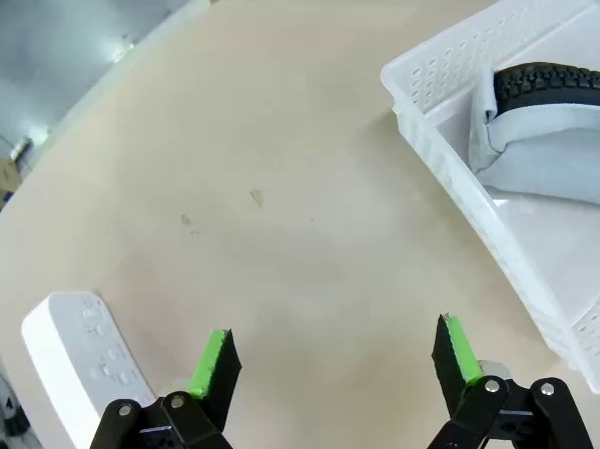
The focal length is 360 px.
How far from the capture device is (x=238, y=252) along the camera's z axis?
0.257m

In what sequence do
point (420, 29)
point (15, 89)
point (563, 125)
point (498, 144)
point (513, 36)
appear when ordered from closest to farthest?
point (563, 125) → point (498, 144) → point (513, 36) → point (420, 29) → point (15, 89)

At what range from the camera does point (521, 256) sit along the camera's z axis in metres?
0.153

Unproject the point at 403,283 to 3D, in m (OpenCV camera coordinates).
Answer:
(0.068, 0.039, 0.232)

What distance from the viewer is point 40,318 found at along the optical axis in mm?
209

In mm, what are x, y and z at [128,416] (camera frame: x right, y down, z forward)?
(-48, 54, 84)

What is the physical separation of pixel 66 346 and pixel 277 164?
0.660ft

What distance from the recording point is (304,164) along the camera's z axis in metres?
0.255

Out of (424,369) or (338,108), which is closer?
(424,369)

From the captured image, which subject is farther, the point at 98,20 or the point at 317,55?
the point at 98,20

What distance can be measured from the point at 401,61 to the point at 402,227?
0.109 m

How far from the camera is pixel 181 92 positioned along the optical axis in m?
0.286

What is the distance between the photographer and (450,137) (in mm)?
236

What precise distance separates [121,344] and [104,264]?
0.228 ft

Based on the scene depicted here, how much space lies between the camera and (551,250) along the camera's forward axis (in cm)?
21.1

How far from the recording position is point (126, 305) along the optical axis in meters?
0.270

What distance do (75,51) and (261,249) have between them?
1835mm

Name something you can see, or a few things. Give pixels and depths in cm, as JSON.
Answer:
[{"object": "white block", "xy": [70, 364], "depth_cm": 19.9}]
